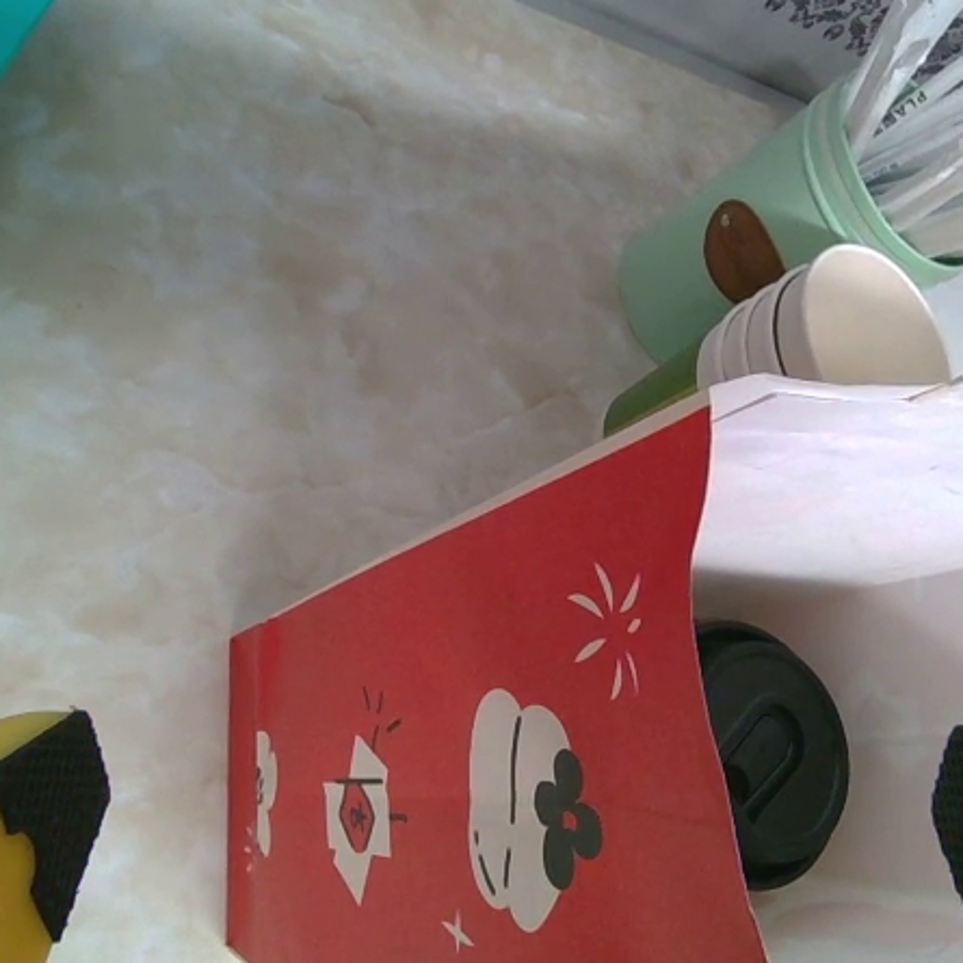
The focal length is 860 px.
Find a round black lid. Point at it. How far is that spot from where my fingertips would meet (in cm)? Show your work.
Where the fingertips would meet: at (520, 761), depth ≈ 9.4 cm
Round black lid: at (775, 723), depth ≈ 29.2 cm
Forward = object depth - fingertip depth = 29.2 - 9.4 = 19.8 cm
Right of the fingertips ≈ 8.9 cm
Down from the fingertips ≈ 6.0 cm
Total distance = √(forward² + right² + down²) = √(19.8² + 8.9² + 6.0²) = 22.5 cm
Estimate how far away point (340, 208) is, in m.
0.408
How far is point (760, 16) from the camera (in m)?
0.594
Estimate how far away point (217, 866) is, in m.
0.303
